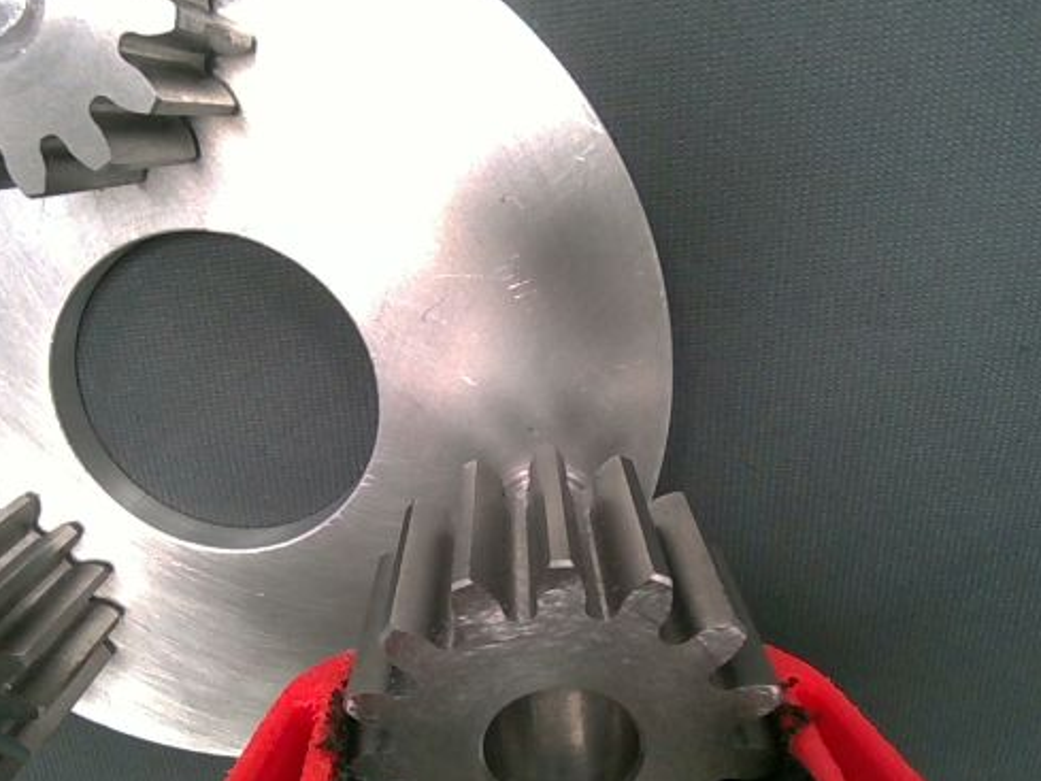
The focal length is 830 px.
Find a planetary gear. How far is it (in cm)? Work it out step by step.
Pixel: (565, 684)
Edges: (365, 777), (727, 588)
Size in the image = √((727 − 365)² + (777 − 588)²) = 408 px
Physical size ≈ 4.0 cm
Distance = focal length × physical size ÷ size in the image = 830 × 4.0 ÷ 408 = 8.1 cm
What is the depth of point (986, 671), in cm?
14.7
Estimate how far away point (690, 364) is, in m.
0.127
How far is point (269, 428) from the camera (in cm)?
13.2
